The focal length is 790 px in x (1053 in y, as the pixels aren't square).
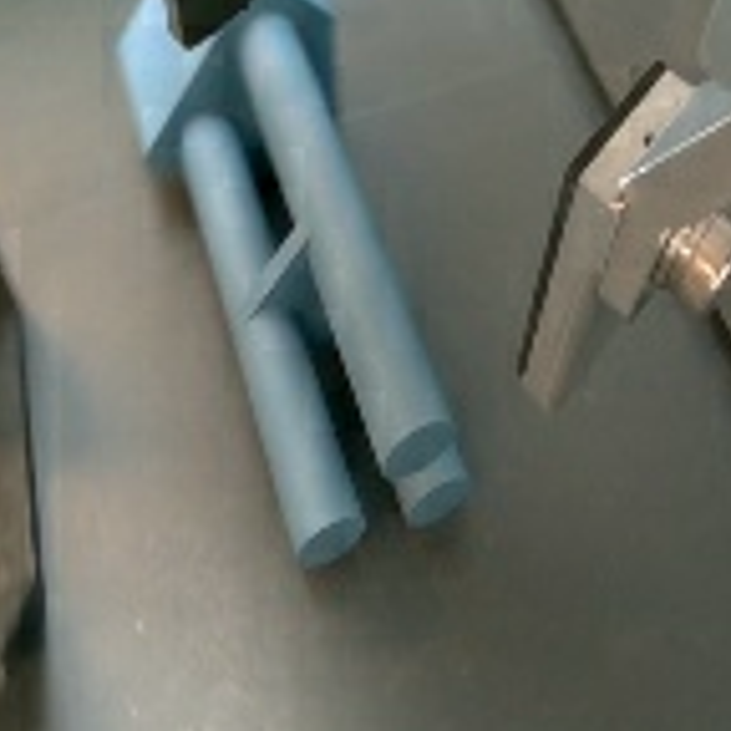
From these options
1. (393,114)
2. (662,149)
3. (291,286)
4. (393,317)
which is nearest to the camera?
(662,149)

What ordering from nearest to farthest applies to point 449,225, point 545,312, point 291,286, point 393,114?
1. point 545,312
2. point 291,286
3. point 449,225
4. point 393,114

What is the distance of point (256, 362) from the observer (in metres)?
0.212

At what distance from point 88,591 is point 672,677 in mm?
154

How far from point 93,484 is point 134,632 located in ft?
0.119

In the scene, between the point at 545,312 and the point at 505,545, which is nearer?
the point at 545,312

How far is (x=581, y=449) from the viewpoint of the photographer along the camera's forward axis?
0.232 m

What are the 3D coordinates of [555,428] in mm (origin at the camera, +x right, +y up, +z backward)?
(55, -14, -235)

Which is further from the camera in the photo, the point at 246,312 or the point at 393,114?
the point at 393,114

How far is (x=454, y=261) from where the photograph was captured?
0.851 ft

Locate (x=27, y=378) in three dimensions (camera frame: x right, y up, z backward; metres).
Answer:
(-0.105, -0.003, -0.242)

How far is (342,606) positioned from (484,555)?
4.0cm

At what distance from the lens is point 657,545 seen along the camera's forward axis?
0.220 meters

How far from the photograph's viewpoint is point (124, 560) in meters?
0.219

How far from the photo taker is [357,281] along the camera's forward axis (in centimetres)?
19.4

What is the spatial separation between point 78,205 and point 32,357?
0.155 feet

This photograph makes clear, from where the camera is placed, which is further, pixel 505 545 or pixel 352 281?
pixel 505 545

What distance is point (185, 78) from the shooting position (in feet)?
0.769

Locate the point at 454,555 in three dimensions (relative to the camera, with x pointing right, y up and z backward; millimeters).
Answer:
(24, -39, -219)

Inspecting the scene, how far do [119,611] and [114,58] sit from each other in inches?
6.60

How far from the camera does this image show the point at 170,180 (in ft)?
0.900

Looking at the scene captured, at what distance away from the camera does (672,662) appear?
208 millimetres

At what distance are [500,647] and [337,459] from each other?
5.6 centimetres
